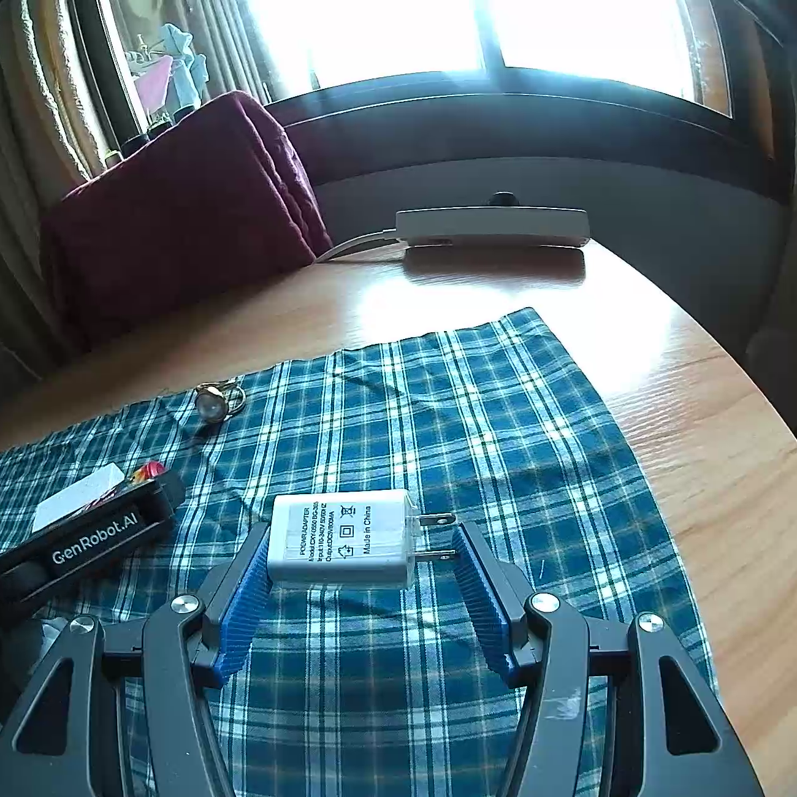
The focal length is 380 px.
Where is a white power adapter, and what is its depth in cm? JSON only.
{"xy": [327, 537], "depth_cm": 10.8}
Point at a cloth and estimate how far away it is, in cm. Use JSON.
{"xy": [211, 208], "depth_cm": 35.3}
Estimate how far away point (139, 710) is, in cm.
11.5
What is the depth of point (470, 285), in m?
0.283
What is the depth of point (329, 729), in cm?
10.6
